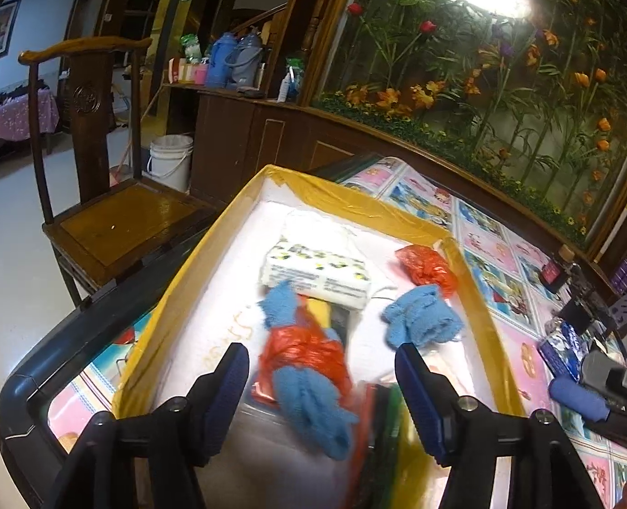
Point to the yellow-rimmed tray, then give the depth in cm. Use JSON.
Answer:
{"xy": [359, 203], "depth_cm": 31.4}

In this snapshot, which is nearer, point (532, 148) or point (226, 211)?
point (226, 211)

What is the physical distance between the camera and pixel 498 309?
0.30 m

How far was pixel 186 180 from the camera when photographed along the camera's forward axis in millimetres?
1719

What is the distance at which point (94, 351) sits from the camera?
0.436ft

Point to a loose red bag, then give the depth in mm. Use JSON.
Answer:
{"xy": [424, 264], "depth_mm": 261}

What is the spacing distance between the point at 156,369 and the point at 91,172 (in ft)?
2.75

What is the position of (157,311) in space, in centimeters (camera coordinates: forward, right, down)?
(12.3, -7.8, 2.7)

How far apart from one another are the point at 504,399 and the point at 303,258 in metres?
0.18

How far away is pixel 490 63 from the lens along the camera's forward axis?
907 mm

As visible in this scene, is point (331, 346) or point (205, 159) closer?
point (331, 346)

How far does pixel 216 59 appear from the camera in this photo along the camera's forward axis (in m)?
1.27

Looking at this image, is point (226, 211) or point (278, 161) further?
point (278, 161)

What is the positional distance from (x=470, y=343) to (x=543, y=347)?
0.14m

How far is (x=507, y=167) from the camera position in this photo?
3.713 ft

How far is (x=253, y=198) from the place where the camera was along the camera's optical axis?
27.9 cm

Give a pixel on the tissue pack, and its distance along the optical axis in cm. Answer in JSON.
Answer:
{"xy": [319, 272], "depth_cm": 18.5}

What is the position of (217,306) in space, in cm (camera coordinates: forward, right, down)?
(18.5, -6.7, 3.6)

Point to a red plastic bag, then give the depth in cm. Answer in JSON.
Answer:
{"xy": [300, 354], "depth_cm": 12.1}

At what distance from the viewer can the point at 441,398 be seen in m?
0.07

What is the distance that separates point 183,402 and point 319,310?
12.2 centimetres
